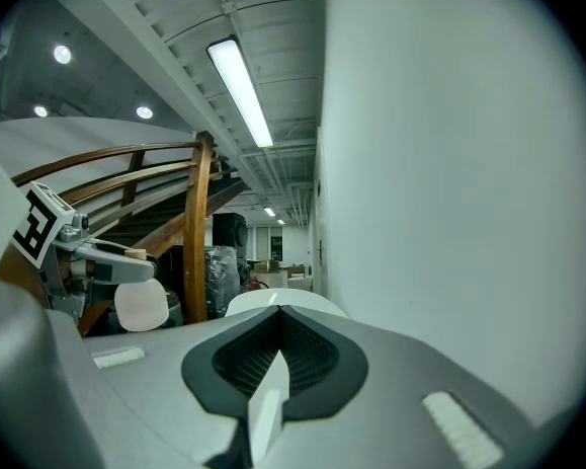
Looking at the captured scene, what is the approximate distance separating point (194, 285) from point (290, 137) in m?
1.961

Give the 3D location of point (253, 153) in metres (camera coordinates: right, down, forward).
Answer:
(-0.493, -1.036, 1.795)

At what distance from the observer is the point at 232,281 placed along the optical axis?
1838 millimetres

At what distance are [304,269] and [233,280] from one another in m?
2.708

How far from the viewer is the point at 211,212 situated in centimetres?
165.6

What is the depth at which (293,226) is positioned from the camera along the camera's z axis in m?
4.098

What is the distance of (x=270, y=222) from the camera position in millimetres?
3675

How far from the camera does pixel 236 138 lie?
1.713 meters

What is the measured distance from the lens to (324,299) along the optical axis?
844mm

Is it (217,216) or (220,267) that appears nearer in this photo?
(220,267)

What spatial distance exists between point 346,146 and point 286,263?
3604 millimetres

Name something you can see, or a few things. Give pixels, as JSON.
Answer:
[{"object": "bottle", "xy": [142, 304]}]

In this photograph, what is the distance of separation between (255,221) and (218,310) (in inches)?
91.63

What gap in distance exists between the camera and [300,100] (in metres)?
1.232

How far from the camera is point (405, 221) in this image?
263 mm

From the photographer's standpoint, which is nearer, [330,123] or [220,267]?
[330,123]

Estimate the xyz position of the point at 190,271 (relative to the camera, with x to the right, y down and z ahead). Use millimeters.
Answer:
(-902, 333, 1182)

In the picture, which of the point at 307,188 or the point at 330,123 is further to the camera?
the point at 307,188
